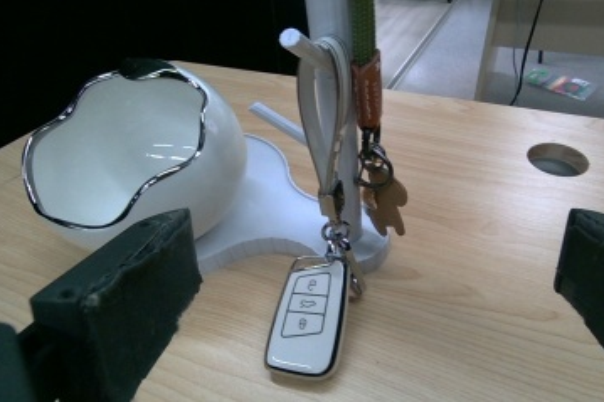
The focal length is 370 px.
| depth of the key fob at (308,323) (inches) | 8 |
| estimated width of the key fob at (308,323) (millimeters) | 39 |
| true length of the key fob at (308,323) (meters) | 0.06 |
